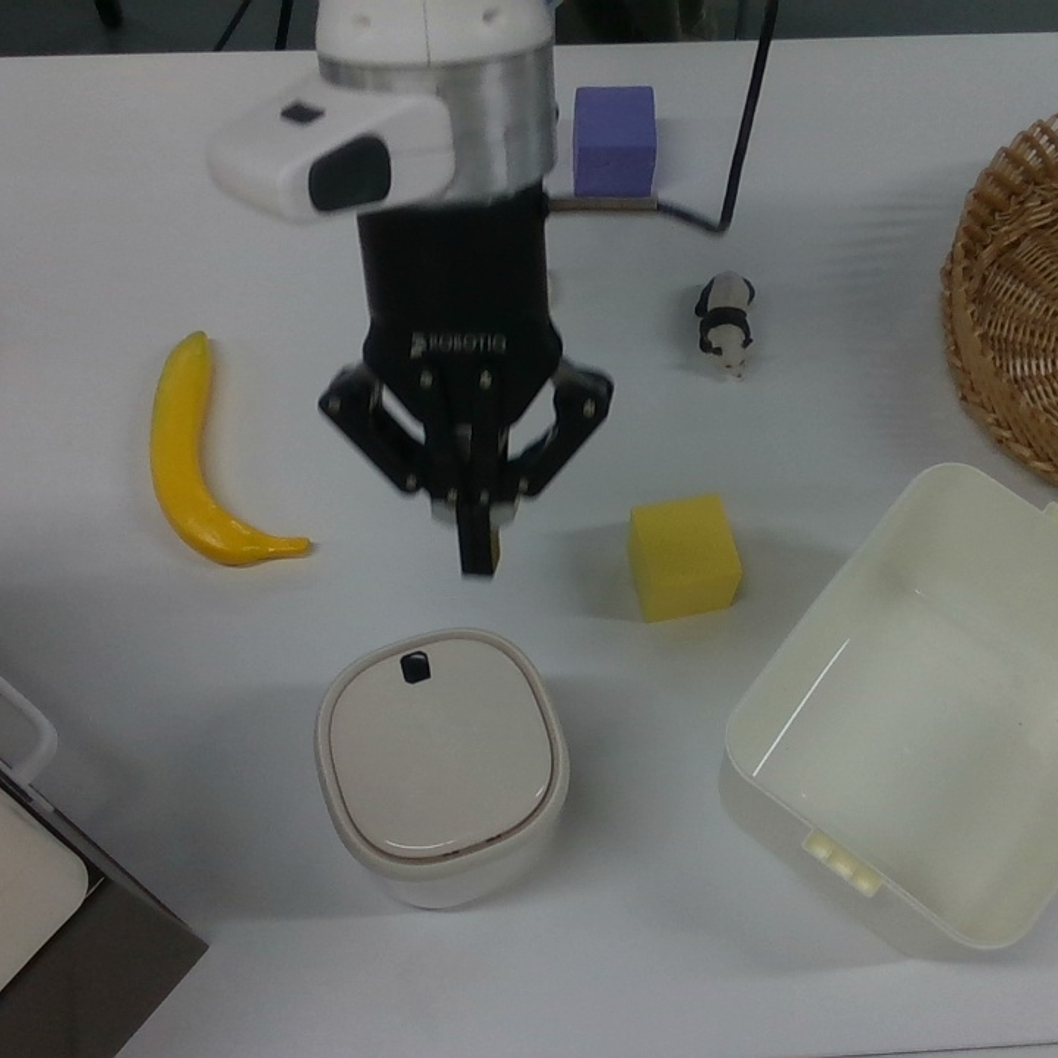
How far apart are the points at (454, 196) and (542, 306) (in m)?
0.062
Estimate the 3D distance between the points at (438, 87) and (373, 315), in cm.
10.2
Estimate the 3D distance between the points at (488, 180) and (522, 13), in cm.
5.8
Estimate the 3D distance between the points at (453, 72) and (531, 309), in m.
0.101
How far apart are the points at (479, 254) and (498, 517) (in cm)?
13.3
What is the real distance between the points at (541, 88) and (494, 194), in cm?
4.2
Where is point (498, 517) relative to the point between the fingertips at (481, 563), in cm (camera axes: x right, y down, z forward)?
0.9, -2.1, -2.3
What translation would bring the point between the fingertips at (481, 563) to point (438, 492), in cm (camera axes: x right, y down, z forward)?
-1.6, -3.2, -3.1
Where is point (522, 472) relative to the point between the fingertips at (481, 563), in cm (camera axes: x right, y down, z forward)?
2.1, -4.0, -4.2
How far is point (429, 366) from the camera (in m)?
0.541
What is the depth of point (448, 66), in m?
0.451
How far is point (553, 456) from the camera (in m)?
0.557
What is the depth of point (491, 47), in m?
0.454
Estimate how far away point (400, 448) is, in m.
0.571
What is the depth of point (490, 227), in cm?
49.0
